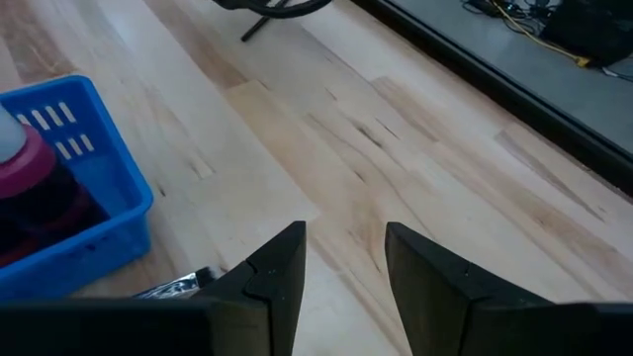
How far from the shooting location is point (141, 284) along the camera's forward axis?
18.4 centimetres

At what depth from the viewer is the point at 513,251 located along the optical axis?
22.5 cm

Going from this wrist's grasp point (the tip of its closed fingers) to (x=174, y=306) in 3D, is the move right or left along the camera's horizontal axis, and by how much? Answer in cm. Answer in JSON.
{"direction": "left", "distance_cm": 2.6}

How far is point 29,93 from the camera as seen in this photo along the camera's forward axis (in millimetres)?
182

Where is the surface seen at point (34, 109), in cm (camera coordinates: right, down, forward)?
(-16.7, -4.2, 18.8)

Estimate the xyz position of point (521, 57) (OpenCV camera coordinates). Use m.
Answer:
(1.326, -0.795, 2.066)

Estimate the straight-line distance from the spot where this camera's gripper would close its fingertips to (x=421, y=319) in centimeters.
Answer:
3.8

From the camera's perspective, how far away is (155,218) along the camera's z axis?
0.208 m

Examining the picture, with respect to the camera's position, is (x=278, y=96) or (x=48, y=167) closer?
(x=48, y=167)

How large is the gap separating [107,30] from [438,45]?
0.345m

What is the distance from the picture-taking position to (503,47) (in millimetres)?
2110

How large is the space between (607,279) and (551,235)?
0.041 metres

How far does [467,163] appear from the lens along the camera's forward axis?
26.9 cm

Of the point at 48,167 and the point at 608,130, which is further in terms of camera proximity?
the point at 608,130

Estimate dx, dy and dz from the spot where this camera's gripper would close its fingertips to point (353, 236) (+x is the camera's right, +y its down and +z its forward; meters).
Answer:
(0.014, 0.020, 0.108)

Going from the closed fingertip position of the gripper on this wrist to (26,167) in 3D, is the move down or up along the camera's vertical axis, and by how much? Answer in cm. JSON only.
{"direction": "up", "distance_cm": 2.4}

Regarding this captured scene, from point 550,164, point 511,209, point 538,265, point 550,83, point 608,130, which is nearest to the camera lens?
point 538,265

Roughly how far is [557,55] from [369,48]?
2.438 metres

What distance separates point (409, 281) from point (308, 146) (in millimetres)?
186

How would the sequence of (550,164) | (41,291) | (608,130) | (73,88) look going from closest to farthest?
(41,291) < (73,88) < (550,164) < (608,130)

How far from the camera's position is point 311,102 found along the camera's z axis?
29.2 centimetres

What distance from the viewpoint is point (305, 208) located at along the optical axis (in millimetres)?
226

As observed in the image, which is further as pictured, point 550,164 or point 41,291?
point 550,164

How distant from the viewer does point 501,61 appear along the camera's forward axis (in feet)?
6.591

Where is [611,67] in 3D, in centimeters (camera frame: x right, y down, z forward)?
(193.1, -73.9, 209.3)

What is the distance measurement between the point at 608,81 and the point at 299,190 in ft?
8.624

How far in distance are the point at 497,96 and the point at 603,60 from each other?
8.165 ft
